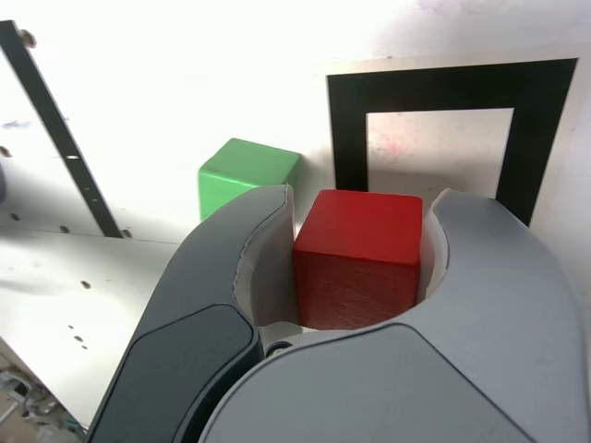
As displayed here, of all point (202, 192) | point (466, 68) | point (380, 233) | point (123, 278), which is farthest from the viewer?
point (123, 278)

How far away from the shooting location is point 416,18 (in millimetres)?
143

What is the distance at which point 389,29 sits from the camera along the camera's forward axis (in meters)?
0.148

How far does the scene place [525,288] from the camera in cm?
6.8

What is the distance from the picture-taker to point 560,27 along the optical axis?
13.2cm

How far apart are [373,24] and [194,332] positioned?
0.460 feet

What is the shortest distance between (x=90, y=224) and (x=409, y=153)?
0.243m

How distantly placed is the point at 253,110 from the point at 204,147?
0.041 metres

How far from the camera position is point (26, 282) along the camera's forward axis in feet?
1.212

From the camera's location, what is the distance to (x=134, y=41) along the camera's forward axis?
18.3cm

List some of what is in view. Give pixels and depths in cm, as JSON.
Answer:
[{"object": "green cube", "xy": [247, 173], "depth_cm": 17.1}, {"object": "red cube", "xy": [360, 254], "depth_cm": 10.9}, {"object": "strip", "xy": [57, 129], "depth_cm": 23.3}]

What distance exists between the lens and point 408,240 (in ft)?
0.368

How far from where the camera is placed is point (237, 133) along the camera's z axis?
0.646 feet

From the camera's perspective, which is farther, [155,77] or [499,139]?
[155,77]

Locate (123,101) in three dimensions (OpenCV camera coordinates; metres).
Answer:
(-0.097, -0.070, 0.206)

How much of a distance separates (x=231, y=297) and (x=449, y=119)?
0.135 m

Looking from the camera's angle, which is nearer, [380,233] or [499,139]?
[380,233]

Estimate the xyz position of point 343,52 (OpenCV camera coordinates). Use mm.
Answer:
(22, -75, 158)
